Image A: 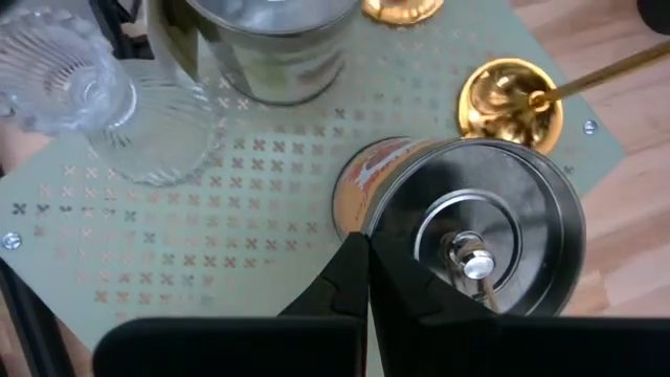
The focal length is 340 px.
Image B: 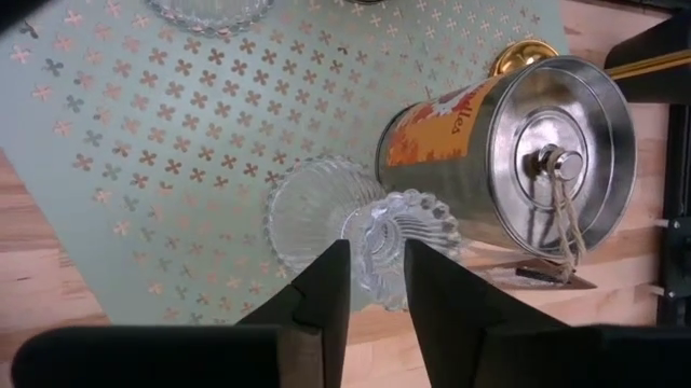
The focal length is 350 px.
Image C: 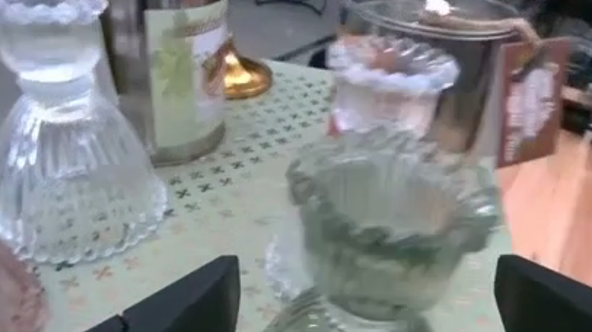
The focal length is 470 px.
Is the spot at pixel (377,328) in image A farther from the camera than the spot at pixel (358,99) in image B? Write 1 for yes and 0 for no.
0
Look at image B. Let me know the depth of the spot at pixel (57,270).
27.0 cm.
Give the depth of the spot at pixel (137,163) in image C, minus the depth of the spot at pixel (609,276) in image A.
-21.4 cm.
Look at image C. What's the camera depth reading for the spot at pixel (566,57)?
18.4 cm.
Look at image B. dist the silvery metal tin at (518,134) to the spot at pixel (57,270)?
33.2 cm.
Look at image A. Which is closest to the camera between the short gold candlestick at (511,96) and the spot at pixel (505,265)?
The spot at pixel (505,265).
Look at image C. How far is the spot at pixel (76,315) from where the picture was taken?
15.7 cm.
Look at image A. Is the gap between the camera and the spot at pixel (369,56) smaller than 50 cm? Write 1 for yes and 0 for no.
1
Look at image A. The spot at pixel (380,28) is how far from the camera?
22.7 cm.
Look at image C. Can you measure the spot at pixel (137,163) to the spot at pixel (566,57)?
18.0 cm.
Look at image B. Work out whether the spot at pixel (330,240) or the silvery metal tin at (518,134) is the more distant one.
The spot at pixel (330,240).
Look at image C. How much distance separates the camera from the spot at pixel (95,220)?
18.5 cm.
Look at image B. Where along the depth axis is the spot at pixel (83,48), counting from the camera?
14.5 cm.
